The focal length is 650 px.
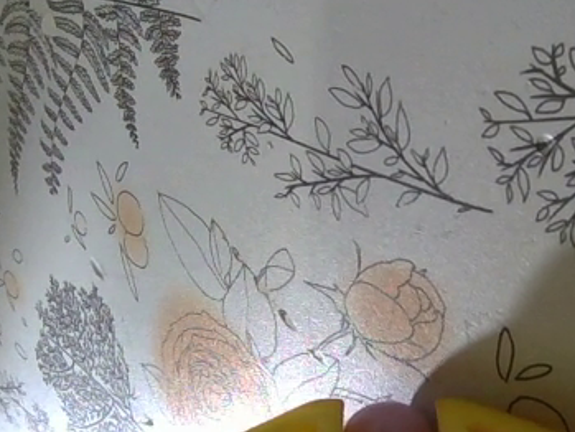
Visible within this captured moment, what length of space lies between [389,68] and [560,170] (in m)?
0.03

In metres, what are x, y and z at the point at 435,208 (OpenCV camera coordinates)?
(0.020, -0.001, 0.087)

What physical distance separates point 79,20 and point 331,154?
0.251 ft

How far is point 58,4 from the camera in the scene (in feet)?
0.49

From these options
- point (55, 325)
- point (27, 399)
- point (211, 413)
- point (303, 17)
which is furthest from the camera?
point (27, 399)

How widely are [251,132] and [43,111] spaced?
0.257 ft

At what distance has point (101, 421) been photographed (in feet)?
0.61

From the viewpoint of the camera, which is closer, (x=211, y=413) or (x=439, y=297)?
(x=439, y=297)

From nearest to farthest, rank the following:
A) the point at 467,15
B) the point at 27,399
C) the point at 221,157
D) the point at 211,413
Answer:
the point at 467,15
the point at 221,157
the point at 211,413
the point at 27,399

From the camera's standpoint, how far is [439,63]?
0.266 feet

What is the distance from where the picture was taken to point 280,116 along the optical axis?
0.10m

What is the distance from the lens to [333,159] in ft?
0.32

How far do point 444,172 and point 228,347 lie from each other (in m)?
0.07

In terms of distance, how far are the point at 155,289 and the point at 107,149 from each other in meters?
0.03

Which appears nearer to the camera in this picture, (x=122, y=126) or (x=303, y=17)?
(x=303, y=17)

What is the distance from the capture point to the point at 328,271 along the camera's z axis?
0.10m

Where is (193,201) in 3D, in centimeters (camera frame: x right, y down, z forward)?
(-1.8, -0.3, 12.9)

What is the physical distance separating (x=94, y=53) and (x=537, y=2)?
0.10m

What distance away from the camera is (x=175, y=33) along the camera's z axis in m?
0.12

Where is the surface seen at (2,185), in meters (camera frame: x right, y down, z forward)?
(-0.081, -0.009, 0.197)

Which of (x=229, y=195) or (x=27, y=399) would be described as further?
(x=27, y=399)

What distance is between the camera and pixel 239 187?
11.7 centimetres

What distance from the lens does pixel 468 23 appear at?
76 millimetres
